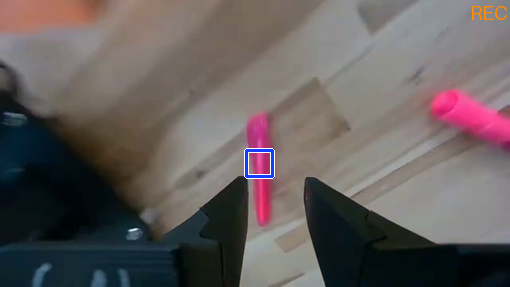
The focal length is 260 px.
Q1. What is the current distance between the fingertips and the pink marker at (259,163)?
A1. 7.5 cm

